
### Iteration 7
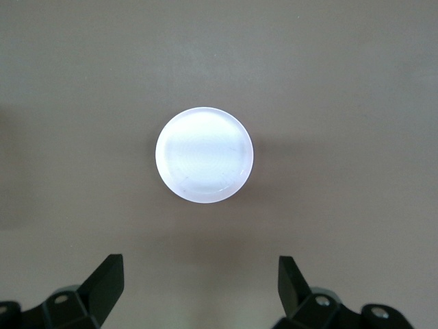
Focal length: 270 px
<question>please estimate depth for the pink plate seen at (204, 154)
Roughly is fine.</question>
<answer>0.52 m</answer>
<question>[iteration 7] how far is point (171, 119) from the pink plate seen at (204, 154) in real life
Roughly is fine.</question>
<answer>0.09 m</answer>
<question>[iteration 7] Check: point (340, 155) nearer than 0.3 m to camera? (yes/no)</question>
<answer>No</answer>

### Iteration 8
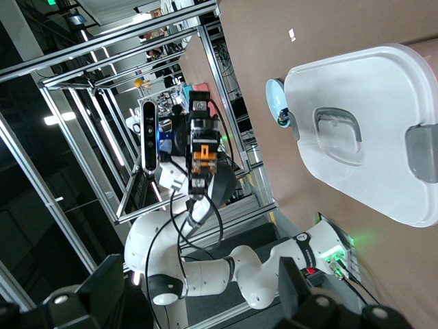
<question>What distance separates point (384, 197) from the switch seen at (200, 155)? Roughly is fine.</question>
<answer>0.27 m</answer>
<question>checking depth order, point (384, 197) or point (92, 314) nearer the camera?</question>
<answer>Point (92, 314)</answer>
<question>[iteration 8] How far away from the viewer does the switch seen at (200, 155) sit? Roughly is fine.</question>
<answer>0.38 m</answer>

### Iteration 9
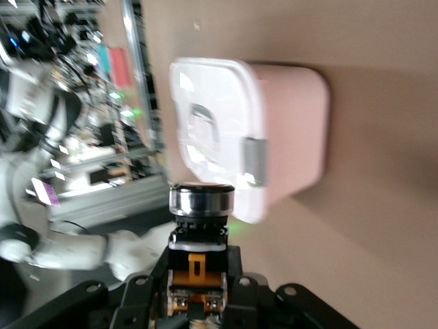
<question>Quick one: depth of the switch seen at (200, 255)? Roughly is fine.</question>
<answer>0.13 m</answer>

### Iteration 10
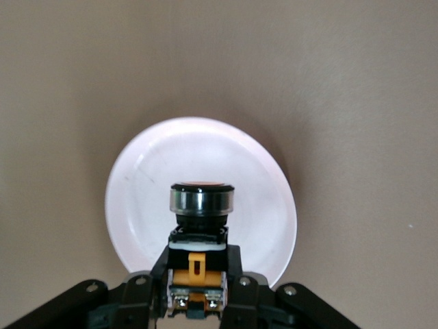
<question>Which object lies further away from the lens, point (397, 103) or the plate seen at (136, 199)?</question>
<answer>The plate seen at (136, 199)</answer>
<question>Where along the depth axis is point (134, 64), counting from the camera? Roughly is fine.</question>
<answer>0.26 m</answer>
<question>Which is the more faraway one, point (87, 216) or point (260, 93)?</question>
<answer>Point (87, 216)</answer>
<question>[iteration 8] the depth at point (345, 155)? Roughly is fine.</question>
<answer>0.44 m</answer>
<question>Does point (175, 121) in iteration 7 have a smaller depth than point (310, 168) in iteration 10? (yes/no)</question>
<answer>No</answer>
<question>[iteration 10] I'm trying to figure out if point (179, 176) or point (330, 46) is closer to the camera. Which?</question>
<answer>Point (330, 46)</answer>
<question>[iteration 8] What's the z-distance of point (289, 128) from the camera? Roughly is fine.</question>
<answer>1.01 m</answer>
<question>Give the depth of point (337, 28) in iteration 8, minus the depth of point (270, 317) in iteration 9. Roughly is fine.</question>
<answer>0.45 m</answer>
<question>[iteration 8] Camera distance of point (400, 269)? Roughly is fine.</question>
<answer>0.67 m</answer>
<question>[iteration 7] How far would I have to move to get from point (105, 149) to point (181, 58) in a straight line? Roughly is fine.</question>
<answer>0.23 m</answer>
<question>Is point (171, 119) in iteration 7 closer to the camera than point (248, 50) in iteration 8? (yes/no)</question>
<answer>Yes</answer>
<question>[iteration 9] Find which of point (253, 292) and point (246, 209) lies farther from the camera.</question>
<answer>Point (246, 209)</answer>
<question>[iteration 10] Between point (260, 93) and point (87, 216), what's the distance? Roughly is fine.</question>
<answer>0.23 m</answer>
